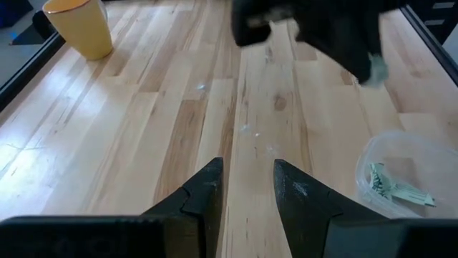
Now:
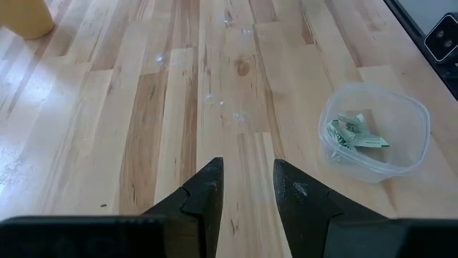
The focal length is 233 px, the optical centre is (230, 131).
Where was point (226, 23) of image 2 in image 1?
[266, 58]
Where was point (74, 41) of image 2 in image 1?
[127, 64]
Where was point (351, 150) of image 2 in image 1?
[386, 198]
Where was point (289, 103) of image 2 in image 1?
[324, 142]
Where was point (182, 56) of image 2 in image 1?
[222, 86]
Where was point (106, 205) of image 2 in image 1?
hidden
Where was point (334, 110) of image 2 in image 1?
[373, 156]
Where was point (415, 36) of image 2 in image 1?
out of view
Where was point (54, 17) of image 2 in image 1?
[114, 41]
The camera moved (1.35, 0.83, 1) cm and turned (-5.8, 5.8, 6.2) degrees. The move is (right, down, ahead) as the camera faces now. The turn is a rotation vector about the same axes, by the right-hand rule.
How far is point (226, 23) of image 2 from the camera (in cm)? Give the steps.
Same point in image 1: (266, 58)
Lens distortion: small
With the camera's turn undone = (266, 58) rotated by (5.8, -5.8, -6.2) degrees = (233, 30)
Disparity in x = 233 - 226 = 7 px, too small to triangulate
Depth ≈ 39.1 cm
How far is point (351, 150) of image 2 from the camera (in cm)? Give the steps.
Same point in image 1: (386, 198)
Lens distortion: small
With the camera's turn undone = (386, 198) rotated by (5.8, -5.8, -6.2) degrees = (356, 155)
Disparity in x = 356 - 351 = 5 px, too small to triangulate
Depth ≈ 24.6 cm
